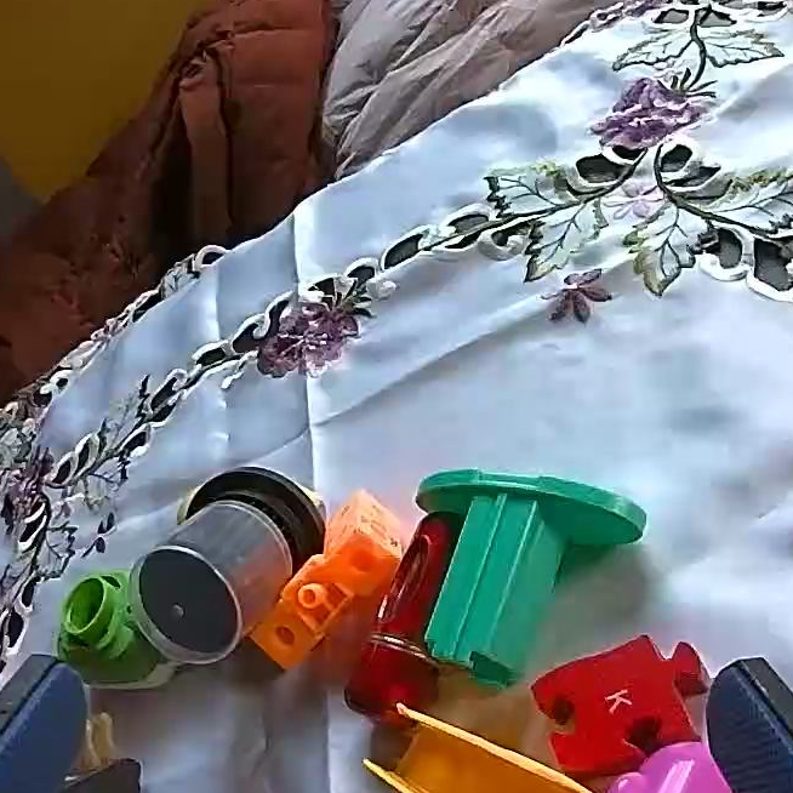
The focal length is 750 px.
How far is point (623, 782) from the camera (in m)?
0.153
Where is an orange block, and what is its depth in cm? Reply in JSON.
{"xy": [355, 565], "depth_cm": 24.4}
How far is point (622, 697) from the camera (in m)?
0.183
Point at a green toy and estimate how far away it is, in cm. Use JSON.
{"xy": [518, 521], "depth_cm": 21.3}
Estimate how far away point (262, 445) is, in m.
0.351
